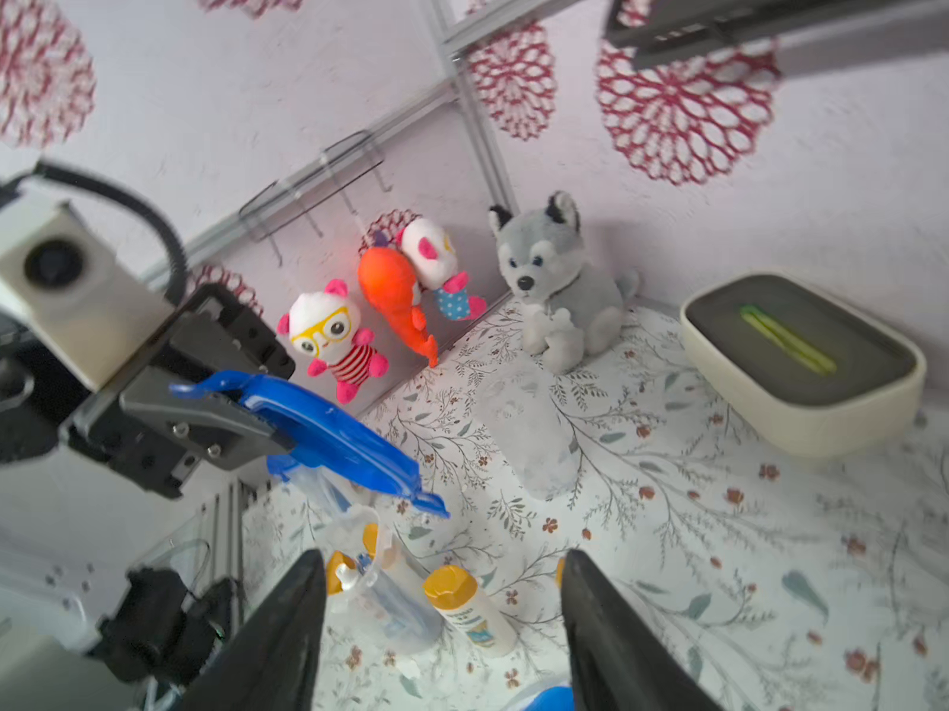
As the gripper's camera sees it, which way, up or down, to aim at the floral table cover at pixel (822, 583)? Use a full sentence. Seen from the hand camera, aiming at the floral table cover at pixel (822, 583) calls for a shift down.
In the approach direction, what's the distance between the fingertips and the white bottle at pixel (454, 591)? Use a full sentence. Along the tool axis, the white bottle at pixel (454, 591) sits beyond the tool tip by 0.137 meters.
Guess how far the floral table cover at pixel (822, 583) is from the lens. Use a full sentence. The depth of the floral table cover at pixel (822, 583) is 0.307 meters.
Determine whether the floral table cover at pixel (822, 583) is positioned to the right of the gripper in the frame. Yes
